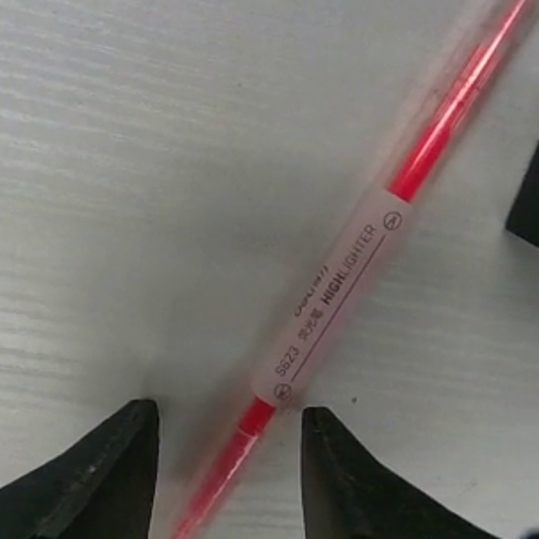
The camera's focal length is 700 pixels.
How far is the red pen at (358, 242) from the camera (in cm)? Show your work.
True size ≈ 1.1 cm
Edges: (342, 232), (385, 260)
Apparent size = √((385 − 342)² + (260 − 232)²) = 51 px
Distance = focal length × true size / apparent size = 700 × 1.1 / 51 = 15.1 cm
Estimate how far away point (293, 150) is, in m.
0.13
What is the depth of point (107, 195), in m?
0.13
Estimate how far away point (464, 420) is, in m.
0.16
